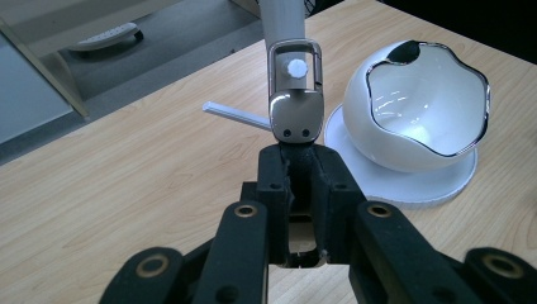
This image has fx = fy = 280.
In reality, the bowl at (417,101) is 14 cm wide.
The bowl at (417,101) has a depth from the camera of 31 cm.
